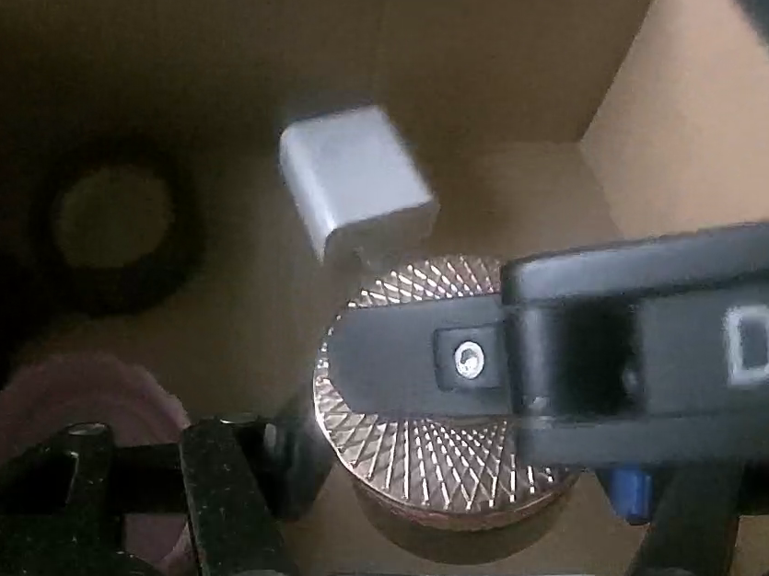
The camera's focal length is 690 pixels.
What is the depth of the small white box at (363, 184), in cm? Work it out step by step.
Physical span: about 4.4 cm
Edge pixels: (298, 212), (414, 163)
Span in pixels = sqrt((414 - 298)^2 + (212 - 163)^2) = 126 px
Distance = focal length * physical span / span in pixels = 690 * 4.4 / 126 = 24.1 cm
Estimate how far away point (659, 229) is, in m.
0.258
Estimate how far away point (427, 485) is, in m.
0.104
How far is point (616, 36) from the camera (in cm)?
25.5
